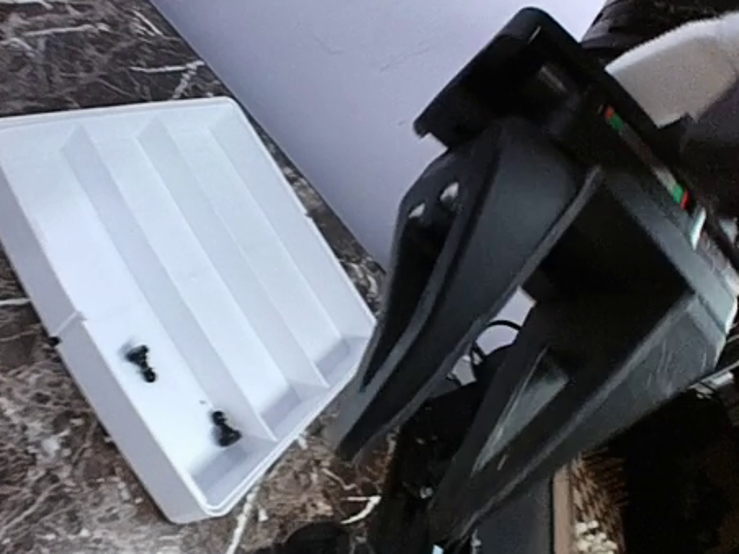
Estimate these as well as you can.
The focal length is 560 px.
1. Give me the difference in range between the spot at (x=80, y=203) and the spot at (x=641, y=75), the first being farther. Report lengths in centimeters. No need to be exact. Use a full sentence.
Measured from the camera, the spot at (x=80, y=203) sits behind the spot at (x=641, y=75) by 24 cm.
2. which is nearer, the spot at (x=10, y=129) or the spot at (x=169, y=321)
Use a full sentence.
The spot at (x=10, y=129) and the spot at (x=169, y=321) differ in depth, and the closer of them is the spot at (x=10, y=129).
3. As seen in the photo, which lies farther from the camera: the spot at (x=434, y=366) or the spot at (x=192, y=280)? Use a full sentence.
Of the spot at (x=434, y=366) and the spot at (x=192, y=280), the more distant from the viewpoint is the spot at (x=192, y=280).
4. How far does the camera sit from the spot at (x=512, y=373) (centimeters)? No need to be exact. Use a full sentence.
The camera depth at the spot at (x=512, y=373) is 16 cm.
